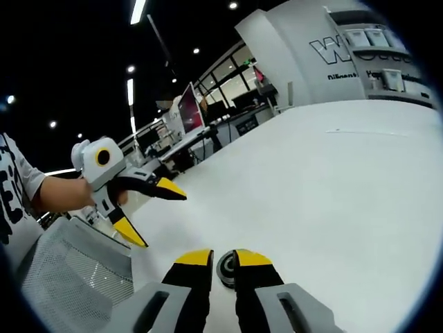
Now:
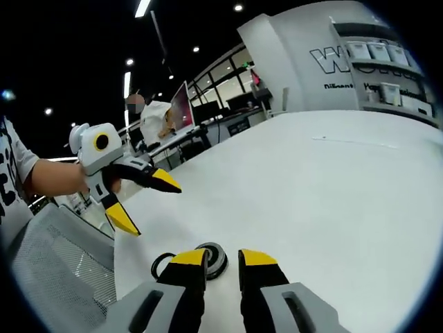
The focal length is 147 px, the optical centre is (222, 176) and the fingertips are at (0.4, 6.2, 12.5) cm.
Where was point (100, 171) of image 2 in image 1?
[105, 186]
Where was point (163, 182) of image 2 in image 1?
[168, 191]
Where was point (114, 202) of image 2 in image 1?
[120, 216]
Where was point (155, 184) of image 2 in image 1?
[160, 193]
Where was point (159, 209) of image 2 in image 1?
[169, 217]
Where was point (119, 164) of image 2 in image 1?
[123, 176]
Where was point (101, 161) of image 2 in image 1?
[105, 176]
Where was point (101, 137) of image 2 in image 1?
[102, 153]
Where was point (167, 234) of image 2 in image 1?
[175, 242]
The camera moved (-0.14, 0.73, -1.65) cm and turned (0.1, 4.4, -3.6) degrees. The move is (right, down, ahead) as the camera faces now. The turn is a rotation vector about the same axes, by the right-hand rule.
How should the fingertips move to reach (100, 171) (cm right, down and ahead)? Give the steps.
In image 1: (105, 186)
Lens distortion: large, but it has little effect on this depth
Corrected for the turn = (105, 186) rotated by (-0.1, -4.4, 3.6) degrees = (85, 179)
Disparity in x = 85 − 100 = -15 px
Pixels from centre = 85 − 222 = -137 px
Depth = (focal length × move right − pixels from centre × move ahead) / disparity = (147 × (-0.14) − (-137) × (-1.65)) / (-15) = (-20.58 − 226.05) / (-15) = -246.63 / (-15) = 16.4 cm
Right of the camera ≈ -18.4 cm
Down from the camera ≈ -0.7 cm
From the fingertips = (right, down, depth) − fingertips = (-18.4, -0.7, 16.4) − (0.4, 6.2, 12.5) = (-18.8, -6.9, 3.9) cm
Would closing now pinch that exact spot? no
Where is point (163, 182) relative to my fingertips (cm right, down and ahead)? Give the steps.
In image 1: (168, 191)
Lens distortion: small
Corrected for the turn = (168, 191) rotated by (-0.1, -4.4, 3.6) degrees = (154, 188)
Disparity in x = 154 − 163 = -9 px, too small to triangulate
Depth by eye ≈ 19.8 cm
Right of the camera ≈ -8.5 cm
Down from the camera ≈ 0.9 cm
From the fingertips = (right, down, depth) − fingertips = (-8.5, 0.9, 19.8) − (0.4, 6.2, 12.5) = (-8.9, -5.3, 7.3) cm
Would closing now pinch that exact spot? no
